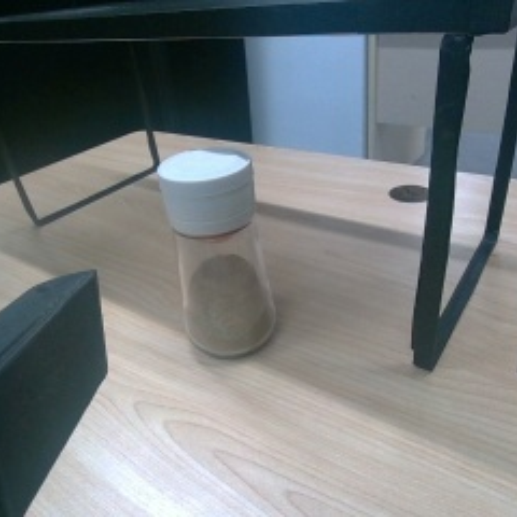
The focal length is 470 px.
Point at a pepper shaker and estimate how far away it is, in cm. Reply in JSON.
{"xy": [222, 268], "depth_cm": 34.7}
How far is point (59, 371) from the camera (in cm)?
7.6
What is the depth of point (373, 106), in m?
1.826
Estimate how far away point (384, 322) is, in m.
0.421
